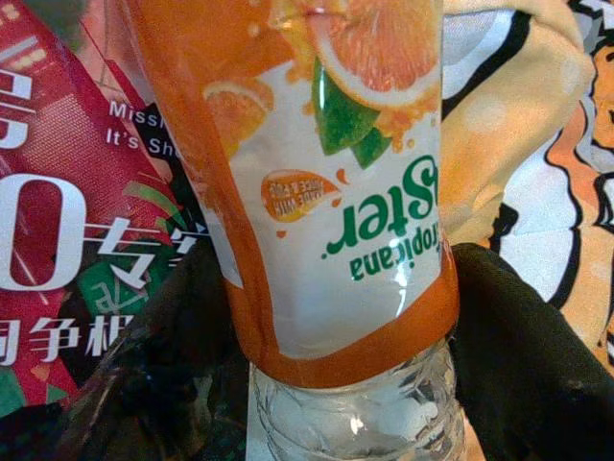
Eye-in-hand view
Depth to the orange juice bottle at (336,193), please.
5.9 centimetres.
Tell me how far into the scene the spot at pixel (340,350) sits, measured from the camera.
6.6 centimetres.
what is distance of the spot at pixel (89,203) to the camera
7.9 centimetres.
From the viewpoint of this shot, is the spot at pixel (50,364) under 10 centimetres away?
Yes.
